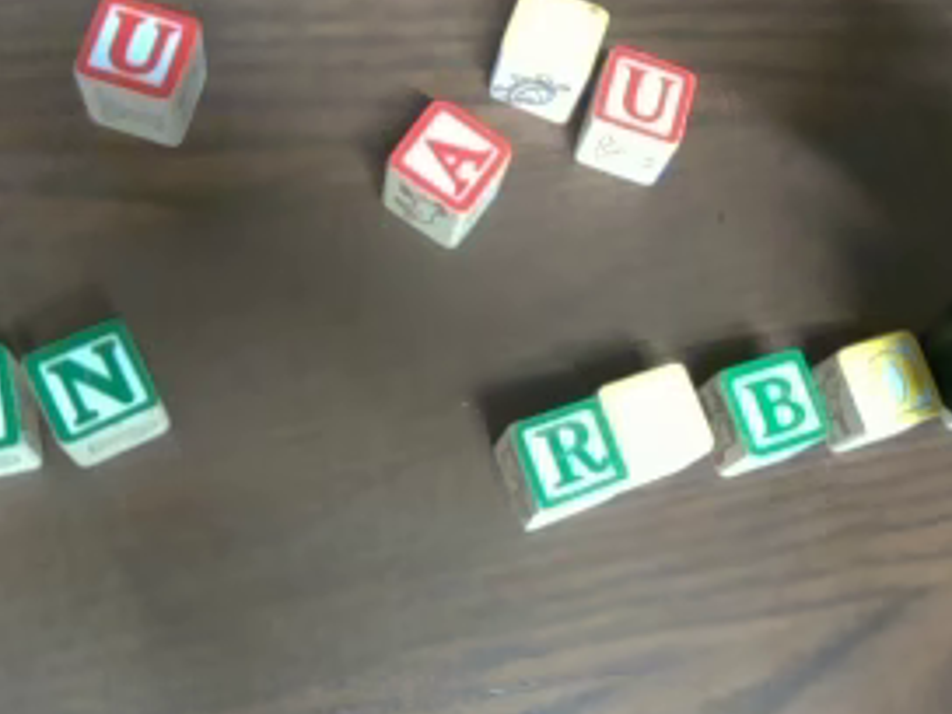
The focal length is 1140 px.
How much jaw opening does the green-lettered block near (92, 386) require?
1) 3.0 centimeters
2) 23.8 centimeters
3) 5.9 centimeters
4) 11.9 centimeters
1)
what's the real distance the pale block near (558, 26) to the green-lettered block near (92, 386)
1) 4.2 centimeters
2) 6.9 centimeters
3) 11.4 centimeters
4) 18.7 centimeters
4)
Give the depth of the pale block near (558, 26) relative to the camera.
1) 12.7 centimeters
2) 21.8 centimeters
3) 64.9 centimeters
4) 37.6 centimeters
4)
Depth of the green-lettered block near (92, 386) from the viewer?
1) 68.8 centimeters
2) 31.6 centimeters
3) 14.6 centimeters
2)
